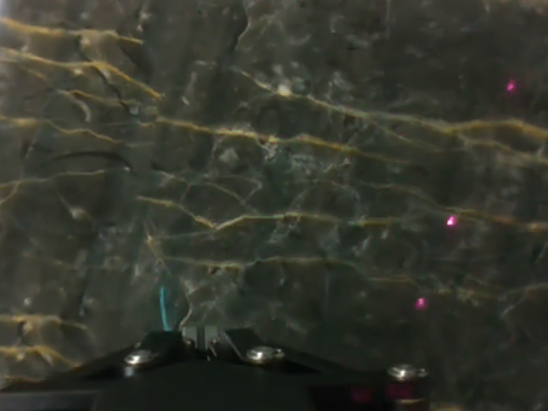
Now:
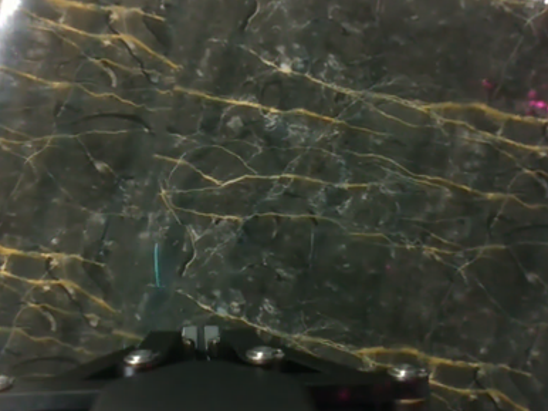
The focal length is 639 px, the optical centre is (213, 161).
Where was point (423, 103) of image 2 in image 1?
[448, 123]
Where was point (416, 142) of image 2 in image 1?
[442, 169]
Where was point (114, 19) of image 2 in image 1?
[85, 44]
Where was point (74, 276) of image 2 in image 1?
[52, 341]
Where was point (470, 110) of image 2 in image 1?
[503, 128]
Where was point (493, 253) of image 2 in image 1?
[541, 294]
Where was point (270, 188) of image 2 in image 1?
[273, 229]
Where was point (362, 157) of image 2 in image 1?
[380, 188]
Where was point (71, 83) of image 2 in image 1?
[39, 119]
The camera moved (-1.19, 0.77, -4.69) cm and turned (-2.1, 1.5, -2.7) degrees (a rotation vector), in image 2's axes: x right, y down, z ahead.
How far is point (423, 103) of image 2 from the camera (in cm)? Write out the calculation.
In image 1: (448, 123)
Lens distortion: small
Corrected for the turn = (448, 123) rotated by (2.1, -1.5, 2.7) degrees = (432, 111)
Disparity in x = 432 - 423 = 9 px, too small to triangulate
Estimated depth ≈ 34.4 cm
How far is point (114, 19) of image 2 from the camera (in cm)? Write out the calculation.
In image 1: (85, 44)
Lens distortion: small
Corrected for the turn = (85, 44) rotated by (2.1, -1.5, 2.7) degrees = (73, 13)
Disparity in x = 73 - 114 = -41 px
Pixels from centre = 73 - 213 = -140 px
Depth = (focal length · move right - pixels from centre · move ahead) / disparity = (639 · (-1.19) - (-140) · (-4.69)) / (-41) = (-760.41 - 656.6) / (-41) = -1417.01 / (-41) = 34.6 cm
